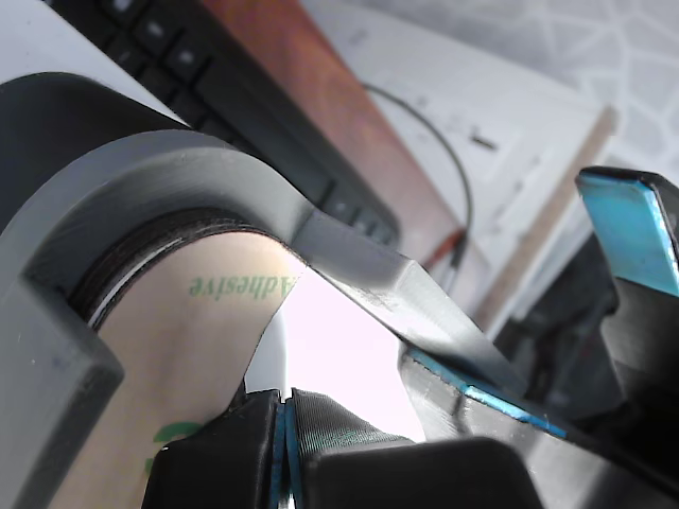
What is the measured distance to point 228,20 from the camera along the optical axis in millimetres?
488

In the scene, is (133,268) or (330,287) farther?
(330,287)

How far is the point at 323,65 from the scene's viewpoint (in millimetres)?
598

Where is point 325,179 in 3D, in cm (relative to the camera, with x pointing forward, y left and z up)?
(66.5, 2.4, 8.4)

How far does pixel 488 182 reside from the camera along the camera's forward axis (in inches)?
66.10

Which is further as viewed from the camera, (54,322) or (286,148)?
(286,148)

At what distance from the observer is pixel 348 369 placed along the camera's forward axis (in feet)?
0.474

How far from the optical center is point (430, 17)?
6.695 ft

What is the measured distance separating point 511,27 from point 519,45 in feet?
0.211

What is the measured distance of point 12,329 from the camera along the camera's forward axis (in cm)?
8.1

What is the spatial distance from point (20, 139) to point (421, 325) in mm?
77

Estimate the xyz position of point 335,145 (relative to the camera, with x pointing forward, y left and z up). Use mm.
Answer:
(657, 14, 114)

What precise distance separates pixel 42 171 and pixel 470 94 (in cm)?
181.2

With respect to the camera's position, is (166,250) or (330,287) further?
(330,287)

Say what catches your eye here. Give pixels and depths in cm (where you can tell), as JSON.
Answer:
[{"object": "cable", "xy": [464, 179]}, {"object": "keyboard", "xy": [211, 86], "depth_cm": 49.6}, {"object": "film", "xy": [179, 350]}]

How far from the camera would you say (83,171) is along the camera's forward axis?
0.093 metres

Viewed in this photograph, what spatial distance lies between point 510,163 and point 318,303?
1.648 metres

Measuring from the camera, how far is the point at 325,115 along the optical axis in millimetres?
628
